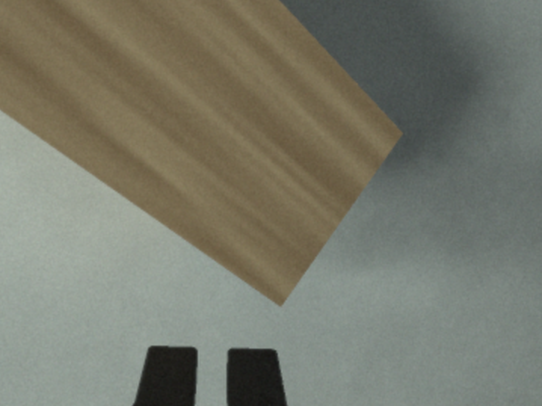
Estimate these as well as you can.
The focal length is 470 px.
Operator: Depth check: is the surface at (73, 329) in front of the block at pixel (177, 79) from the camera's point of view?
Robot: no
Operator: Which one is closer to the lens, the surface at (314, 26) or the surface at (518, 80), in this image? Tell me briefly.
Robot: The surface at (314, 26) is the nearer one.
Operator: Range to the surface at (9, 139)? Tell me briefly.
Robot: Roughly 118 mm from the viewpoint.
Operator: From this vantage point, how far off is the surface at (68, 187)? Tell me briefly.
Robot: Estimated at 129 mm.
Operator: Find the real distance, not the image one, between the block at pixel (177, 79) and the surface at (68, 187). Tell me briefly.
Robot: That's roughly 67 mm.
Operator: Guess how far the surface at (94, 400) is from the lens. Tell me briefly.
Robot: 148 mm from the camera.
Operator: How far from the camera would you say the surface at (98, 260) is? Tell me briefly.
Robot: I'd estimate 138 mm.
